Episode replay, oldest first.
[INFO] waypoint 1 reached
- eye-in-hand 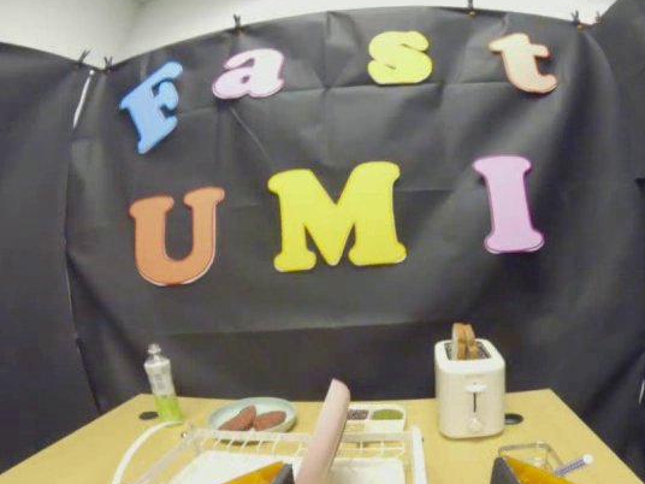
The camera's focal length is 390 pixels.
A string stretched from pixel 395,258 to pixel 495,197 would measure 319 mm.
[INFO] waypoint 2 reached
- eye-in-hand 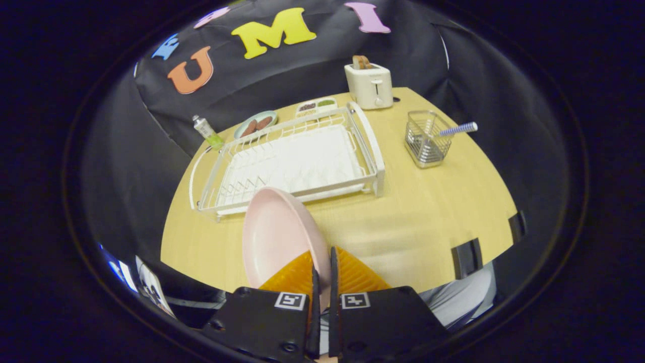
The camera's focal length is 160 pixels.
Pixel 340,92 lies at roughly 681 mm from the camera.
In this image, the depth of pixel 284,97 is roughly 667 mm.
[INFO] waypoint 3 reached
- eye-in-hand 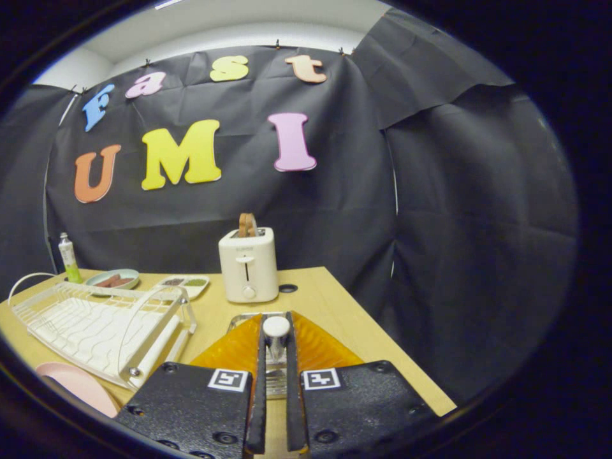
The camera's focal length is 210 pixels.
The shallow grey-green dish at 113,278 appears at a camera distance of 438 mm.
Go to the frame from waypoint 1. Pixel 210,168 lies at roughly 1067 mm from the camera.
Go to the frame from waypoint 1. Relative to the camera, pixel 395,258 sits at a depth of 960 mm.
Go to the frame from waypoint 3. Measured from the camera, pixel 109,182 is 540 mm away.
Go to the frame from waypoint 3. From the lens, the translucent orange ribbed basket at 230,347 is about 84 mm away.
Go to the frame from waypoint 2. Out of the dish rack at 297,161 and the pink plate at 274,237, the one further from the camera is the dish rack.
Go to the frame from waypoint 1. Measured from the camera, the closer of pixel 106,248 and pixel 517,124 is pixel 517,124.
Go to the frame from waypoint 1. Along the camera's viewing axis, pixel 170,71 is 1122 mm out.
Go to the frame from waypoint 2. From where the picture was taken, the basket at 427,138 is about 248 mm away.
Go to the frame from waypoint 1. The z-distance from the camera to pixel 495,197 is 930 mm.
